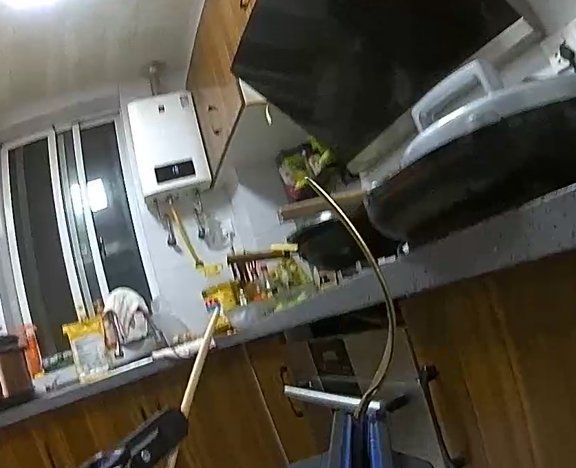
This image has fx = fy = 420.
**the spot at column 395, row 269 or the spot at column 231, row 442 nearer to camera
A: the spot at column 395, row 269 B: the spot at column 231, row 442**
A

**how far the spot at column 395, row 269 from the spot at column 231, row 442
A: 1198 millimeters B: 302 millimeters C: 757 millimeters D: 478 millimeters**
A

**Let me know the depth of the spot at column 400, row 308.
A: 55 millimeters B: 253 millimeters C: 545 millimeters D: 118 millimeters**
C

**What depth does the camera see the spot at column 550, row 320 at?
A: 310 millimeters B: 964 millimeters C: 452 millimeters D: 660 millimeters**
A

